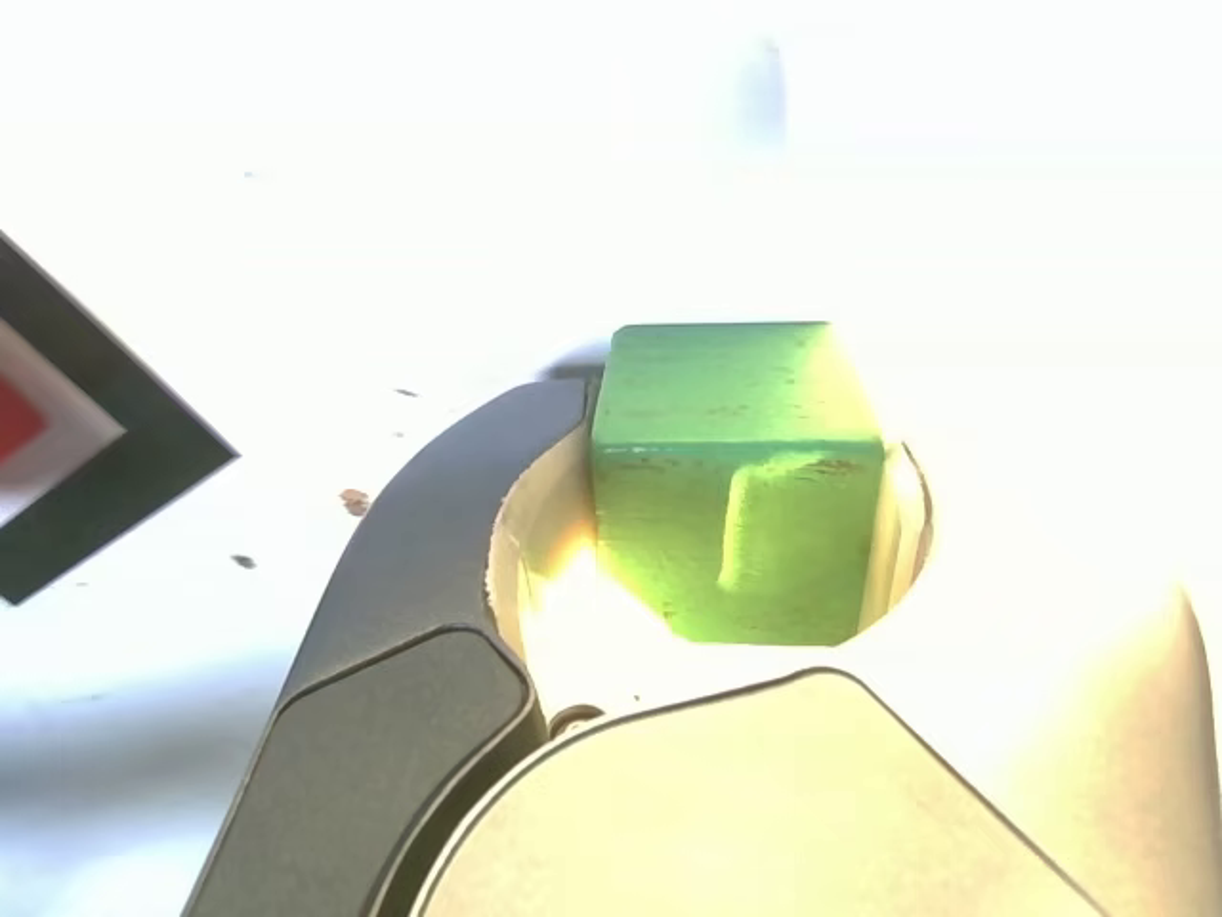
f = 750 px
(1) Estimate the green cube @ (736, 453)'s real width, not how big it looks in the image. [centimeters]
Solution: 3.8 cm.
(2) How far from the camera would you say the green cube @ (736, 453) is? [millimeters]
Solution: 97 mm.
